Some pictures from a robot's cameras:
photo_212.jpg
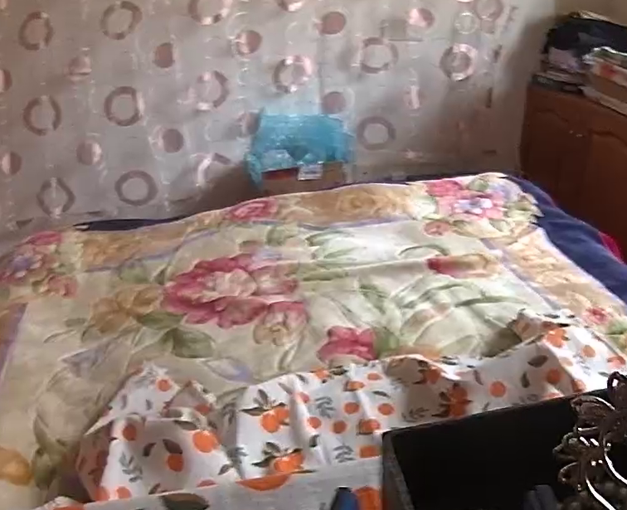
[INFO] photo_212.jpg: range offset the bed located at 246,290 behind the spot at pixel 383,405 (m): 0.33
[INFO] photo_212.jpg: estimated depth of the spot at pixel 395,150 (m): 2.03
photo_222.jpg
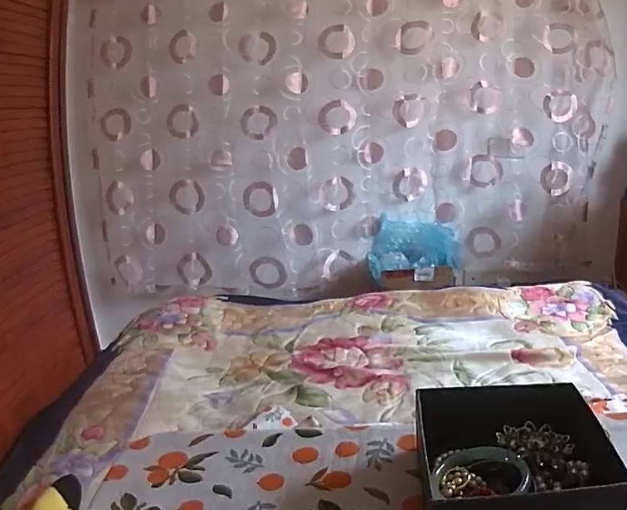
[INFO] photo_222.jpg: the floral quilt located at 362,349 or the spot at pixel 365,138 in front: floral quilt located at 362,349
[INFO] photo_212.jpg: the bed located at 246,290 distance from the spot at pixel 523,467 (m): 0.81
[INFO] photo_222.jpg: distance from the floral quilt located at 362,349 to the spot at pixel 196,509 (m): 0.92
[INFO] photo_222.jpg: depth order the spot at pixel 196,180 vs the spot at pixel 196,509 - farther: spot at pixel 196,180
